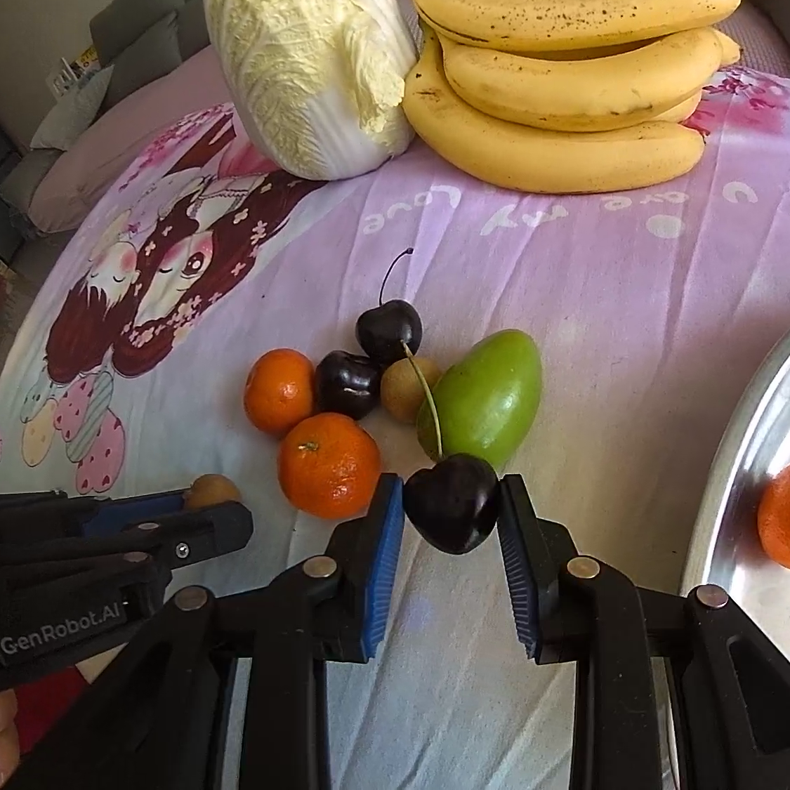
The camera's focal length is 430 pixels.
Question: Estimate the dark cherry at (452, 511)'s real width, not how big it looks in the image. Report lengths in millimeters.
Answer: 27 mm or so.

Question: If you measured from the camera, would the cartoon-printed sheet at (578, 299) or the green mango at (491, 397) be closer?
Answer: The closer one is the green mango.

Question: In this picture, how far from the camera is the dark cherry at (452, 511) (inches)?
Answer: Approximately 4.4 in.

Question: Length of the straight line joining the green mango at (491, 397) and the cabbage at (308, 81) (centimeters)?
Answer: It comes to 17.5 cm.

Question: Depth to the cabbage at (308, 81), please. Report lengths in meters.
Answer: 0.169 m.

